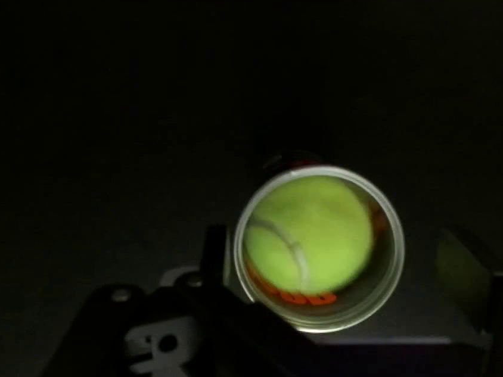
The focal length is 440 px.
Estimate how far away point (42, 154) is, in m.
0.414
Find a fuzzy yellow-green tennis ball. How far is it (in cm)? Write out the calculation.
Location: (307, 238)
Opposite edges: (266, 279), (354, 193)
Apparent size = √((354 - 266)² + (279 - 193)²) = 123 px
Physical size ≈ 5.7 cm
Distance from the camera = focal length · physical size / apparent size = 440 · 5.7 / 123 = 20.4 cm
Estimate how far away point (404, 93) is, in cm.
39.5
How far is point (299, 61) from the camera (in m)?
0.393
